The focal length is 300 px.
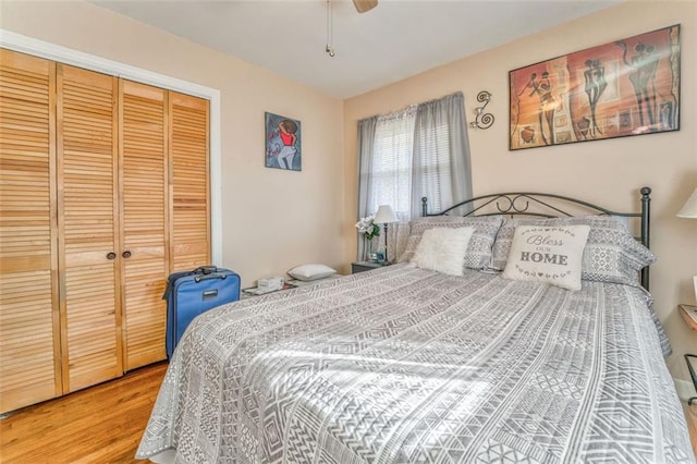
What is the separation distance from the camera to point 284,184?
10.2 ft

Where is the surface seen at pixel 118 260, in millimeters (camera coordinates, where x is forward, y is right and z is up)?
(2131, -1612, -202)

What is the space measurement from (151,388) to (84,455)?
0.58 meters

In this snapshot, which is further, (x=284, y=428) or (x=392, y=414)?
(x=284, y=428)

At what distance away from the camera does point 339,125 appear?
368 centimetres

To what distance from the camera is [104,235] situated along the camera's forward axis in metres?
2.07

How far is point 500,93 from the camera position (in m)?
2.49

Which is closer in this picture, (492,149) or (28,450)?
(28,450)

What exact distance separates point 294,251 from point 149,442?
2.12m

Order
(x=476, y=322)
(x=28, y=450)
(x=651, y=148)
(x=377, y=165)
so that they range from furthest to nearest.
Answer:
(x=377, y=165) → (x=651, y=148) → (x=28, y=450) → (x=476, y=322)

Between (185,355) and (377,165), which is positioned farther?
(377,165)

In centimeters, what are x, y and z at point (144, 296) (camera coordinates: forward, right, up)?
(225, -151, -48)

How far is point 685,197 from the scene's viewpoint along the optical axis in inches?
70.7

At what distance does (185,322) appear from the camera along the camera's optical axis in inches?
79.7

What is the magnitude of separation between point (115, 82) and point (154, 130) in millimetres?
359

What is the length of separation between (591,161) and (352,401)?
235 cm

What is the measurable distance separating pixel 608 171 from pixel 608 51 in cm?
79

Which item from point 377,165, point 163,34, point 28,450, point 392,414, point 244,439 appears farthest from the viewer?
point 377,165

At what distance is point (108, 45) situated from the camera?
2053 millimetres

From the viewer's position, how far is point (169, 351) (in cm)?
203

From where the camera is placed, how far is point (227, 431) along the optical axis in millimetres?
973

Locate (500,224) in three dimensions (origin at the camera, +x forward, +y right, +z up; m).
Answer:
(2.21, 1.10, 0.05)

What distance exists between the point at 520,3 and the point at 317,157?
216cm
